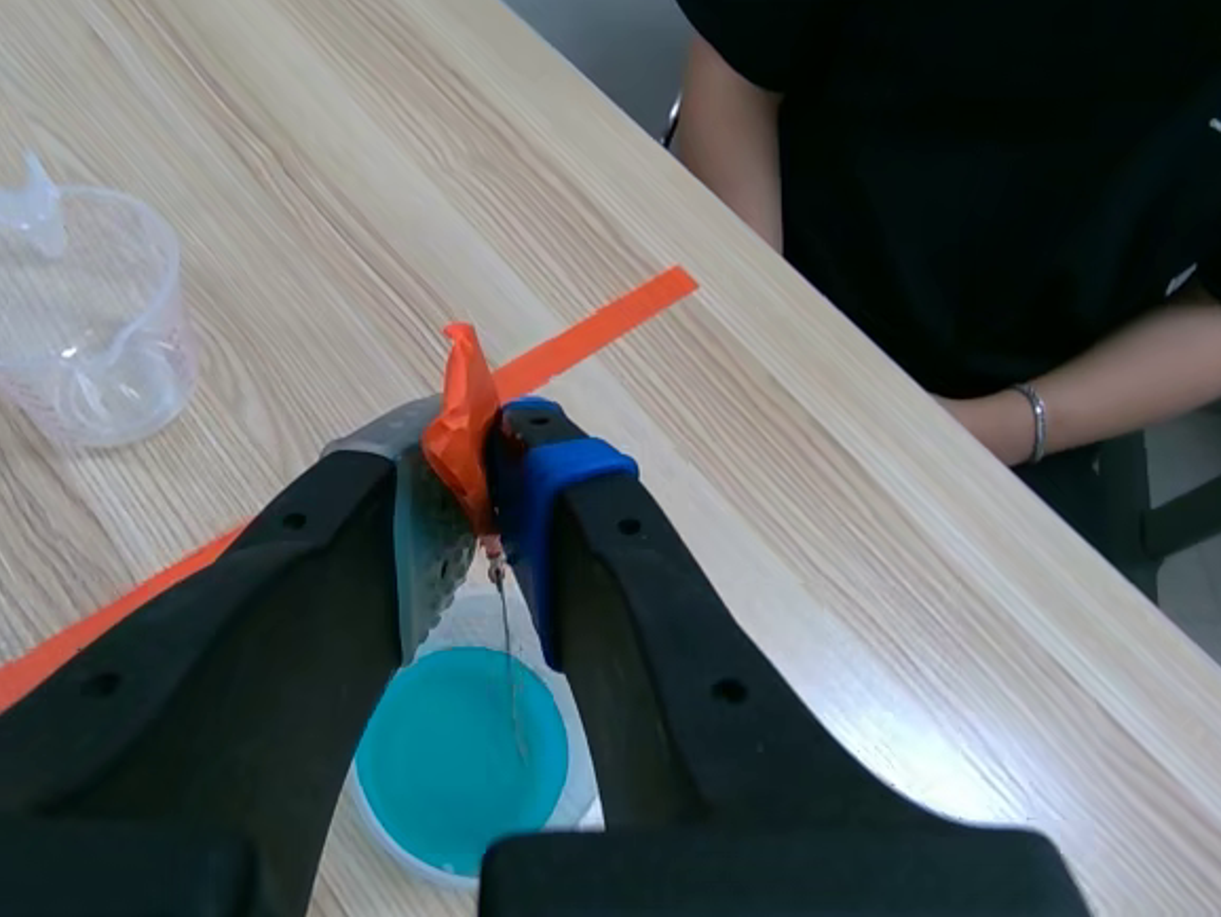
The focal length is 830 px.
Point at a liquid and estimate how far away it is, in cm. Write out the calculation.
Pixel: (448, 774)
Endpoints: (379, 819), (547, 691)
Size in pixels = √((547 − 379)² + (819 − 691)²) = 211 px
Physical size ≈ 7.9 cm
Depth = focal length × physical size ÷ size in pixels = 830 × 7.9 ÷ 211 = 31.1 cm
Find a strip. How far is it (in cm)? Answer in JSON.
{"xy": [569, 349], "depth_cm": 45.6}
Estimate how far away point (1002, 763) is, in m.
0.384
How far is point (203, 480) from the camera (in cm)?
38.3
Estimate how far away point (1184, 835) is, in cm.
38.2
